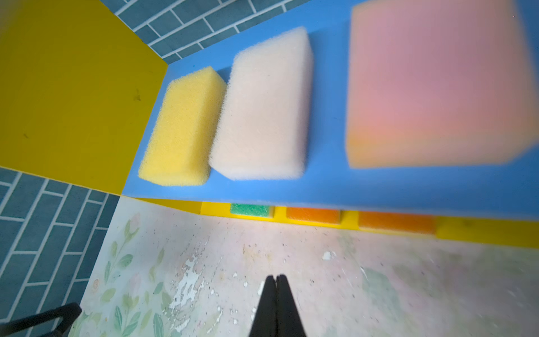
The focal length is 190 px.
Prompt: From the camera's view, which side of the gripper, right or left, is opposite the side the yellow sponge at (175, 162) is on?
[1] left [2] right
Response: [2]

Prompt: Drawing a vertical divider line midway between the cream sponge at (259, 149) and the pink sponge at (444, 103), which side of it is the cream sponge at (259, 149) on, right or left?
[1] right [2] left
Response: [2]

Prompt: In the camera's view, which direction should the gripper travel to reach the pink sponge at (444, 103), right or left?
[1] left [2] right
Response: [2]

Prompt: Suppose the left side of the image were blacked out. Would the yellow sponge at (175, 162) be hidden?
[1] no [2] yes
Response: [2]

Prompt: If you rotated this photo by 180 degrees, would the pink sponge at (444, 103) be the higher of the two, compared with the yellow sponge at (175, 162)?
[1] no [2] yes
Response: [1]

